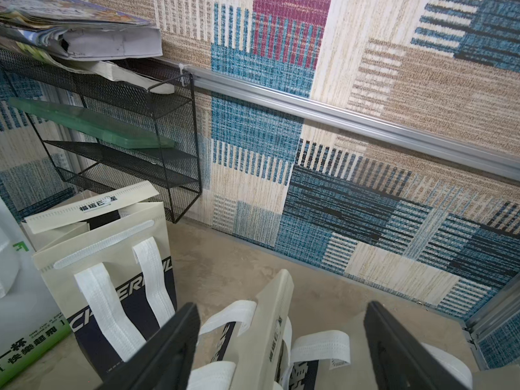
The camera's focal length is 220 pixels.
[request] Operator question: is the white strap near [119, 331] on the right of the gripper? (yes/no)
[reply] no
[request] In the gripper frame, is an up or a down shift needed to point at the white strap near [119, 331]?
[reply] down
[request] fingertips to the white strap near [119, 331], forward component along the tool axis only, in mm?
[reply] 90 mm
